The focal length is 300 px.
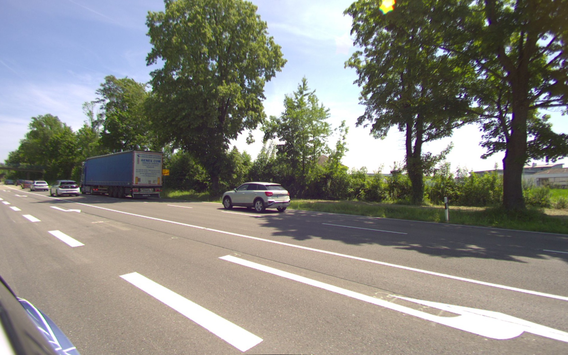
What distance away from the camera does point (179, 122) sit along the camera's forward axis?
2417cm

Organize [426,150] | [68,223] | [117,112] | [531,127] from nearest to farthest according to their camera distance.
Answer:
[68,223] → [531,127] → [426,150] → [117,112]

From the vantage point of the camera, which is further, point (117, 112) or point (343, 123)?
point (117, 112)

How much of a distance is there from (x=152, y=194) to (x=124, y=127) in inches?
1043

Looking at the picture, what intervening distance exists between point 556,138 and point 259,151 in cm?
2263

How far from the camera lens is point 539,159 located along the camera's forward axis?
12377 millimetres

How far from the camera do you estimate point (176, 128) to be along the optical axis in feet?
84.0

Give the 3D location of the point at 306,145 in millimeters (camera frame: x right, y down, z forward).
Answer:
(2344, -2570, 25394)

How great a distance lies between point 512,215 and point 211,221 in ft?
41.3

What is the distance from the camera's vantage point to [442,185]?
2426 centimetres

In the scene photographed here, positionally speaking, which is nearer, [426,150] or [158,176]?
[426,150]

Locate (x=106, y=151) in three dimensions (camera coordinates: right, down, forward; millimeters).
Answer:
(-30096, -4247, 51212)

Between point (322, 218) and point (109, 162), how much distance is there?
2422 cm

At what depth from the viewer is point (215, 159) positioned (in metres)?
26.6

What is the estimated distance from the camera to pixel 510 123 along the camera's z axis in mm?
13785

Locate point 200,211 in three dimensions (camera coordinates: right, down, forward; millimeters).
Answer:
(-4117, 1765, 15299)

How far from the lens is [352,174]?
27.4m

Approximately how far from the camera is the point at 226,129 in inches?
1056

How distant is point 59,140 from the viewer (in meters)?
76.7

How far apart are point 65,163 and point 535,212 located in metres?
93.0

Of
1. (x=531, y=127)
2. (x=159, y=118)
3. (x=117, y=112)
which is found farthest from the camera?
(x=117, y=112)

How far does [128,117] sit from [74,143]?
38.4 m
